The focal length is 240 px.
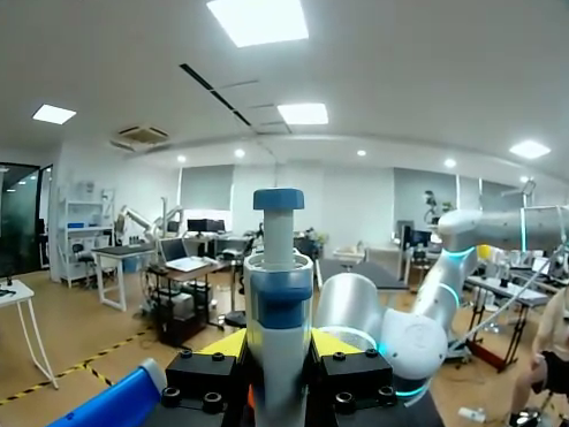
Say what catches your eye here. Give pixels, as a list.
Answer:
- pipette (279, 330)

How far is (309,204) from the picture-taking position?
5.406 metres

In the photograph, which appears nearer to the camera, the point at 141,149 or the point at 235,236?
the point at 141,149

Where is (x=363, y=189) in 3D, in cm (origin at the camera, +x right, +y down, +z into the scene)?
(174.6, -55.8, 523.0)

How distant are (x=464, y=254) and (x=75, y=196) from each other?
510.2 centimetres

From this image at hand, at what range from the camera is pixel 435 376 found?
1411mm

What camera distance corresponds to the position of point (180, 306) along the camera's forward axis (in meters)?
2.328

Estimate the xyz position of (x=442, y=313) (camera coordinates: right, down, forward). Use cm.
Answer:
(30.3, 17.9, 36.3)

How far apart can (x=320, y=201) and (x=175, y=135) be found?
10.810 feet

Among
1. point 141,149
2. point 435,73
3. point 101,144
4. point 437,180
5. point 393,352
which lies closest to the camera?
point 393,352

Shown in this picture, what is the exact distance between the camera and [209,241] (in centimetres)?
538.6

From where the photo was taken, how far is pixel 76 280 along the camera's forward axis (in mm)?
3134

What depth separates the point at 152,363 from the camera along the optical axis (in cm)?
23.5

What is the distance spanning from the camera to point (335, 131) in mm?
3700

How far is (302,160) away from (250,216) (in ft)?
5.779

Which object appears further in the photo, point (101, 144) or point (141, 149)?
point (141, 149)

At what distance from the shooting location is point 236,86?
2.408 meters

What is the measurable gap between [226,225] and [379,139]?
393.4 centimetres
